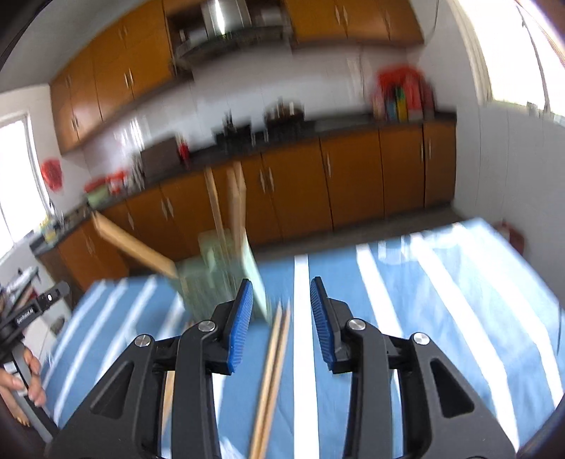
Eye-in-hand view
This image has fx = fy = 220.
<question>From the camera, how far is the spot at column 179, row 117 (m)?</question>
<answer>1.59 m.</answer>
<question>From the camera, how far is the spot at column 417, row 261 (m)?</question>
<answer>0.37 m.</answer>
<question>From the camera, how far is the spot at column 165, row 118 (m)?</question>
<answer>1.58 m.</answer>
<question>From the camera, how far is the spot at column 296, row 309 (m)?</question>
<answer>0.35 m.</answer>
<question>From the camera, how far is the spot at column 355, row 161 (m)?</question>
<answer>1.30 m.</answer>
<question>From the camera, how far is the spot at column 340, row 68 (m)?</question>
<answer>1.43 m.</answer>
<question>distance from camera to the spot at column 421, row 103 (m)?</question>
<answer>1.24 m.</answer>
